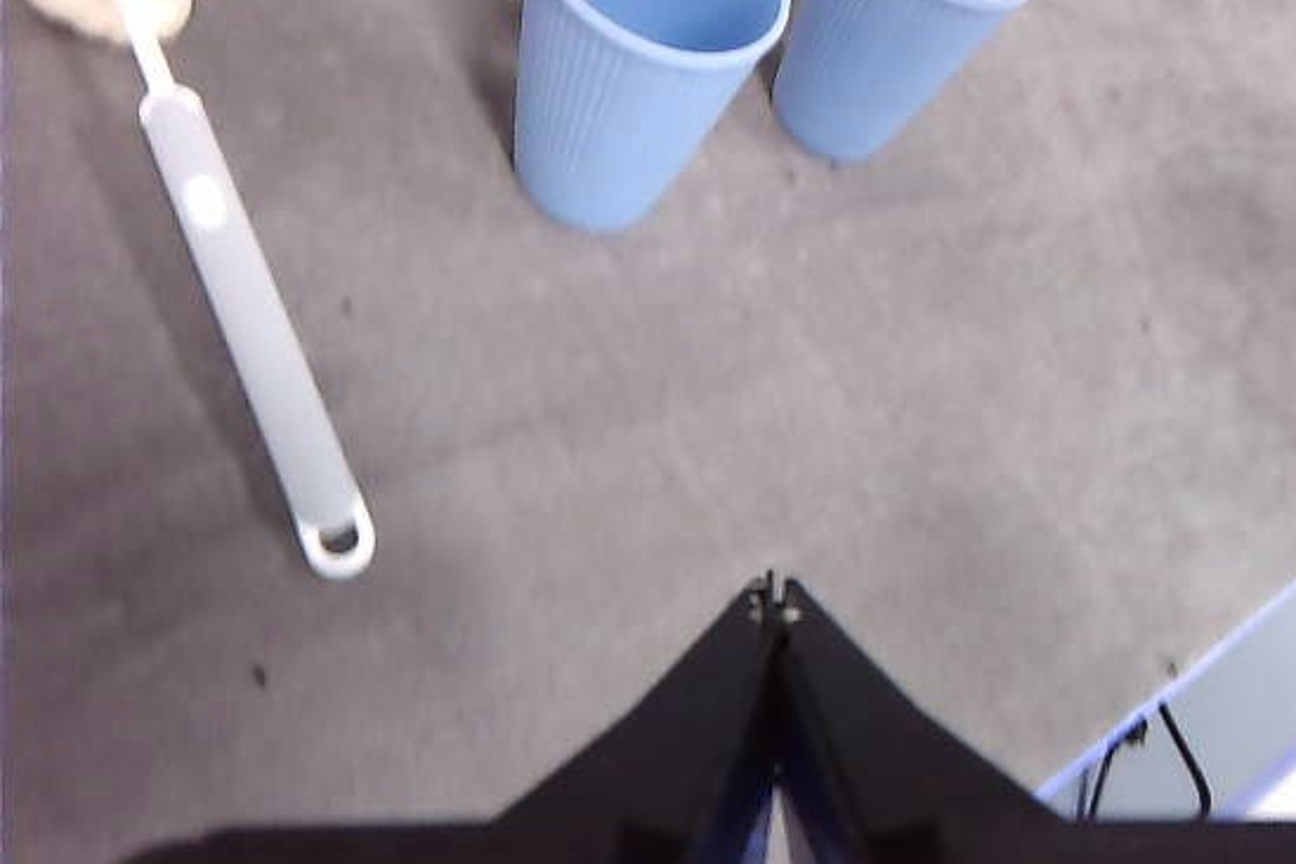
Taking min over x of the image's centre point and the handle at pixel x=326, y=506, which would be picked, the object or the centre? the object
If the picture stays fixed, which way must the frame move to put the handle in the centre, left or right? left
